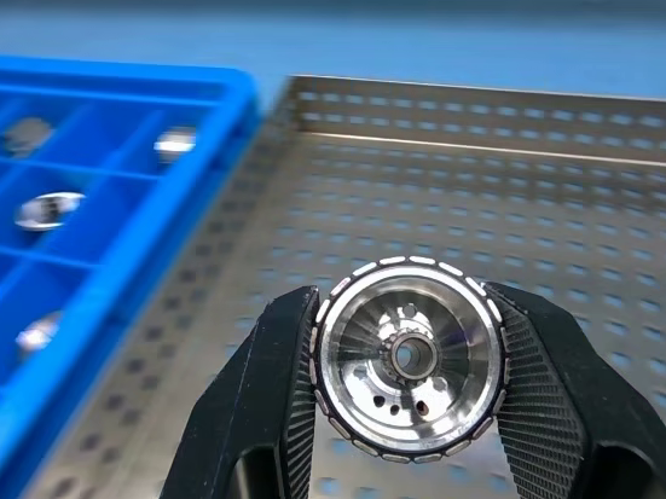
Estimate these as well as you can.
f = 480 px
i need the depth for the blue tray located at (x=36, y=215)
In inches, please. Just the number.

11.4

Camera-wise, pixel (x=481, y=353) or pixel (x=105, y=372), which is closer?

pixel (x=481, y=353)

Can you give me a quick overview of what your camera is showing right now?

My two black, ridged fingers are on either side of a round, shiny metal part with a notched rim. Behind it is a metal tray full of small holes, and to the left is a blue divided container with a few silvery items in it. The surface at the back is light blue.

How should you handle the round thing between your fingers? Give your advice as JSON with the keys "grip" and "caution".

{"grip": "hold it evenly by opposite sides of its outer rim", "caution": "keep the grip steady and avoid knocking or scratching the polished face"}

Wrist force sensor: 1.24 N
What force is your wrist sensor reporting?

My wrist sensor is reporting 1.24 N.

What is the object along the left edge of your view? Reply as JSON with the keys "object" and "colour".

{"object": "container divided into compartments", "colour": "blue"}

